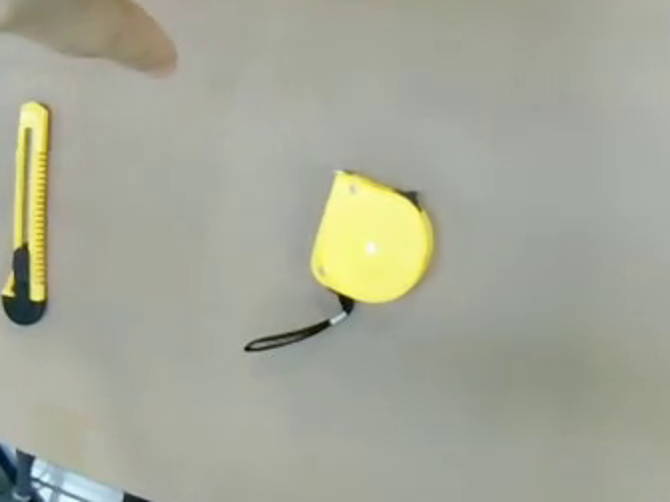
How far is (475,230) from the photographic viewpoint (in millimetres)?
365

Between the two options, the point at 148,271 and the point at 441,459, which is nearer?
the point at 441,459

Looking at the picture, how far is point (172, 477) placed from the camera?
0.443m

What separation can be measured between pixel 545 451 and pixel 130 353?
10.05 inches

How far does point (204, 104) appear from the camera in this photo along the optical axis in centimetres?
40.4

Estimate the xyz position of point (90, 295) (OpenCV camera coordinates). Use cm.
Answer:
(-15.6, 2.6, 44.5)

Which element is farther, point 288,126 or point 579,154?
point 288,126

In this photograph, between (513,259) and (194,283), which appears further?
(194,283)

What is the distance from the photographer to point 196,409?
430 millimetres

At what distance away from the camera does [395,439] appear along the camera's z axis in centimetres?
39.2

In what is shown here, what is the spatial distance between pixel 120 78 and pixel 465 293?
0.787 feet

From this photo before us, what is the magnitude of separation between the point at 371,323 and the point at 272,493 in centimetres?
12.6

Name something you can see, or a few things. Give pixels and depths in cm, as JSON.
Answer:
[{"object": "yellow tape measure", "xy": [373, 240], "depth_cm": 35.9}, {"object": "yellow-and-black utility knife", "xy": [30, 210], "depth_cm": 44.1}]

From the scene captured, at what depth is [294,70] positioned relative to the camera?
15.15 inches

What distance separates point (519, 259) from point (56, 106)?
0.299m

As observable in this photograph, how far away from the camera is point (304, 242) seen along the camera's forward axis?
394mm

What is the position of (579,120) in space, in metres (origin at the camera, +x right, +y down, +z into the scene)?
(0.119, -0.066, 0.342)

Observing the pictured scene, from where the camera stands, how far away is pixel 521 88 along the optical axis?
0.349 metres
